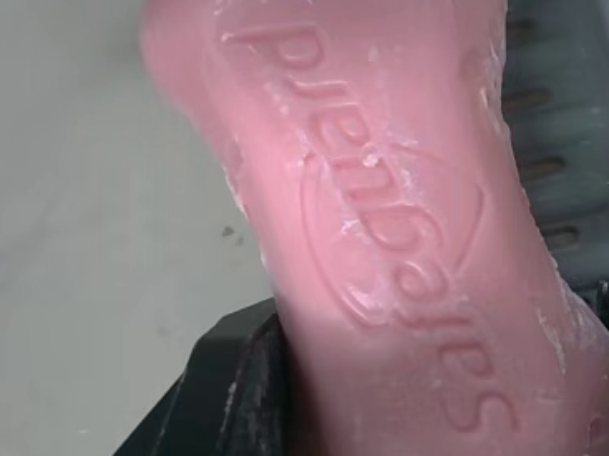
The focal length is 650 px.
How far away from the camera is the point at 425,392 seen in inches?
2.84

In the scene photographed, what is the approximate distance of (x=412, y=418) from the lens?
7.3 centimetres

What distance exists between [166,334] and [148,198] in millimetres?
26

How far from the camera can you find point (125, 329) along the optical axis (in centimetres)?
12.9

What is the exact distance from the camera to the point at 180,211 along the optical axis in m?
0.127

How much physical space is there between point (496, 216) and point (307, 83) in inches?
1.06

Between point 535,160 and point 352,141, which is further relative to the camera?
point 535,160

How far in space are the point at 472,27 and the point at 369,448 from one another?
0.171 ft

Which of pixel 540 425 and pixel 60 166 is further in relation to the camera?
pixel 60 166

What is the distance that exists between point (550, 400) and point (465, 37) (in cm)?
4.4

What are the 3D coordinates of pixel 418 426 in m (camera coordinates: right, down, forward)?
(0.013, 0.023, 0.073)

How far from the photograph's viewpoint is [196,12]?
0.080 metres

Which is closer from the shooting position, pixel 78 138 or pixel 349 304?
pixel 349 304

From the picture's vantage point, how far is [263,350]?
82 mm

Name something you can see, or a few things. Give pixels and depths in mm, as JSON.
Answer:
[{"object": "pink soap bar", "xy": [364, 148], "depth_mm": 75}, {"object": "grey slotted tray", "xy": [578, 98], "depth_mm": 97}]

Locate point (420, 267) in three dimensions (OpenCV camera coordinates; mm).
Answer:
(13, 5, 73)

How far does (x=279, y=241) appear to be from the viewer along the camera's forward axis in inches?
3.19

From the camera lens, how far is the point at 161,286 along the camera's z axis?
0.127 m
